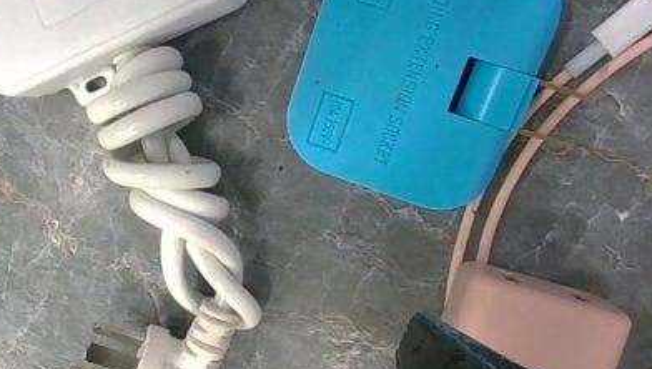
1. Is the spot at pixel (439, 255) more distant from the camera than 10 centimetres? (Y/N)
Y
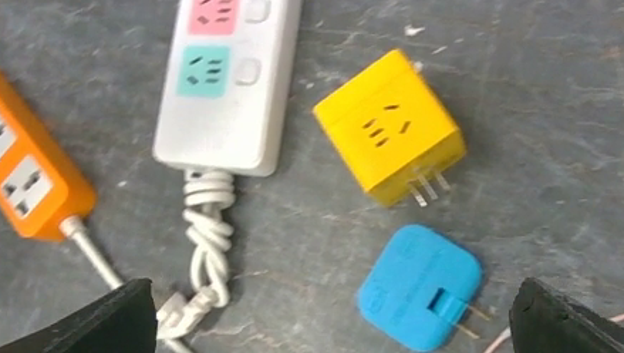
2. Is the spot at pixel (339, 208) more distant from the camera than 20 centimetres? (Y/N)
Y
